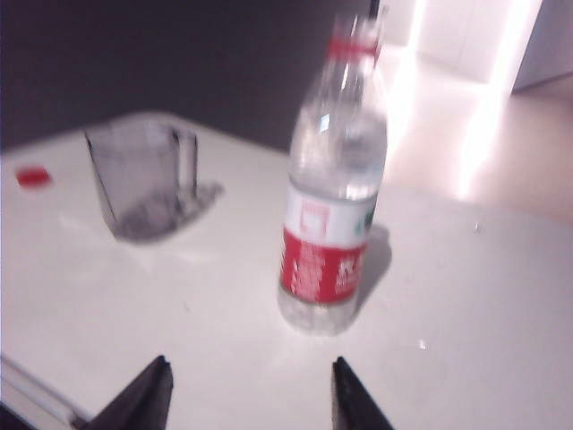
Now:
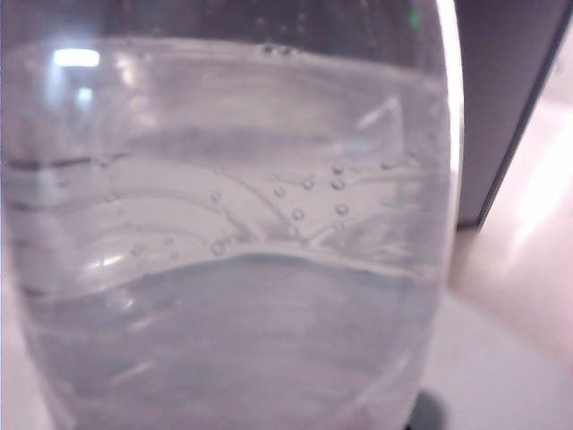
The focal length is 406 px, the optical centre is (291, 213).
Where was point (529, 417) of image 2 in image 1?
[400, 212]
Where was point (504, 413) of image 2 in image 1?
[386, 213]
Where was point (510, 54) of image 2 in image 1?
out of view
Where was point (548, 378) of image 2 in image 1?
[406, 195]
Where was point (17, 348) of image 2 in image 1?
[97, 248]
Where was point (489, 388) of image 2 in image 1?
[376, 205]
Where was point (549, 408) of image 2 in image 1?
[409, 206]
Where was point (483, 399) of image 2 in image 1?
[375, 210]
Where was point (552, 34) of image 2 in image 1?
out of view
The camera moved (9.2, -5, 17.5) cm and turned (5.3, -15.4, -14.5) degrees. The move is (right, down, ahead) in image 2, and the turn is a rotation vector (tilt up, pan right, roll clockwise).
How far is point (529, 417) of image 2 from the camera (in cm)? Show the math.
Match in image 1: (400, 212)
Lens distortion: small
Without the rotation = (400, 212) rotated by (-5.3, 15.4, 14.5) degrees = (521, 297)
Shift in y = 297 - 417 = -120 px
Pixels from centre = 297 - 213 = 84 px
Depth = (focal length * move down - pixels from centre * move ahead) / shift = (406 * (-5) - 84 * 17.5) / (-120) = (-2030 - 1470) / (-120) = -3500 / (-120) = 29.2 cm
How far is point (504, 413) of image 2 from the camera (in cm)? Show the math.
Match in image 1: (386, 213)
Lens distortion: small
Without the rotation = (386, 213) rotated by (-5.3, 15.4, 14.5) degrees = (504, 294)
Shift in y = 294 - 413 = -119 px
Pixels from centre = 294 - 213 = 81 px
Depth = (focal length * move down - pixels from centre * move ahead) / shift = (406 * (-5) - 81 * 17.5) / (-119) = (-2030 - 1417.5) / (-119) = -3447.5 / (-119) = 29.0 cm
